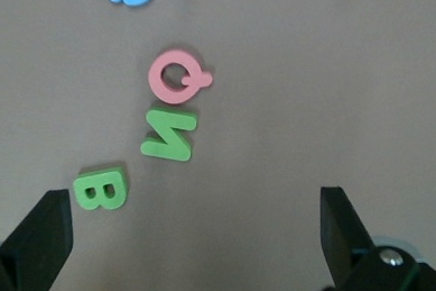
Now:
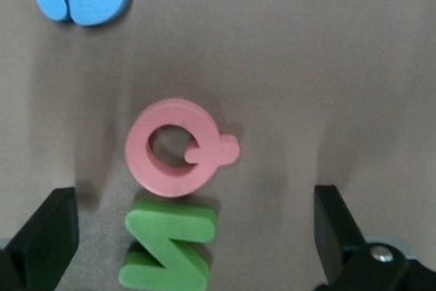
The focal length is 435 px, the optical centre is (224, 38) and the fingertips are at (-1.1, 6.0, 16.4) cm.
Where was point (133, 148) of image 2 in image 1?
[153, 75]
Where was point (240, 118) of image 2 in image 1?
[214, 62]
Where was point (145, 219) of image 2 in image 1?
[157, 115]
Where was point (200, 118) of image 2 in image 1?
[191, 61]
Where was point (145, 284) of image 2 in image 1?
[155, 153]
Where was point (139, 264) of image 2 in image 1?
[153, 141]
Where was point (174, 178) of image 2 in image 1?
[174, 92]
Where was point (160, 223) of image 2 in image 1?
[166, 118]
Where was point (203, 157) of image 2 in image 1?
[192, 82]
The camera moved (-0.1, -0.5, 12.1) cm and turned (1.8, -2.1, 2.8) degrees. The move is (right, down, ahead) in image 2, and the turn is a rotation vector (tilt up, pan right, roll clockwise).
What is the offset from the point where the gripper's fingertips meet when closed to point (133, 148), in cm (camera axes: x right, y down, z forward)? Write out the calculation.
Same point in image 1: (153, 75)
Lens distortion: small
Without the rotation = (153, 75) rotated by (-1.8, 2.1, -2.8) degrees = (171, 92)
Shift in y = 92 − 148 = -56 px
Pixels from centre = 92 − 38 = 54 px
Depth = (focal length × move down − pixels from centre × move ahead) / shift = (435 × (-0.5) − 54 × 12.1) / (-56) = (-217.5 − 653.4) / (-56) = -870.9 / (-56) = 15.6 cm
Right of the camera = (x − centre x) × depth / focal length = (133 − 224) × 15.6 / 435 = -3.3 cm
Down from the camera = (y − centre y) × depth / focal length = (148 − 38) × 15.6 / 435 = 3.9 cm
Offset = (right, down, depth) − fingertips = (-3.3, 3.9, 15.6) − (-1.1, 6.0, 16.4) = (-2.2, -2.1, -0.8) cm
If I closed now, would that point be between the fingertips? no
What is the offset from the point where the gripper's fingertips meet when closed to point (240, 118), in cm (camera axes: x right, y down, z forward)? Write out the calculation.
Same point in image 1: (214, 62)
Lens distortion: small
Without the rotation = (214, 62) rotated by (-1.8, 2.1, -2.8) degrees = (231, 76)
Shift in y = 76 − 118 = -42 px
Pixels from centre = 76 − 38 = 38 px
Depth = (focal length × move down − pixels from centre × move ahead) / shift = (435 × (-0.5) − 38 × 12.1) / (-42) = (-217.5 − 459.8) / (-42) = -677.3 / (-42) = 16.1 cm
Right of the camera = (x − centre x) × depth / focal length = (240 − 224) × 16.1 / 435 = 0.6 cm
Down from the camera = (y − centre y) × depth / focal length = (118 − 38) × 16.1 / 435 = 3.0 cm
Offset = (right, down, depth) − fingertips = (0.6, 3.0, 16.1) − (-1.1, 6.0, 16.4) = (1.7, -3.0, -0.3) cm
If I closed now, would that point be between the fingertips? no
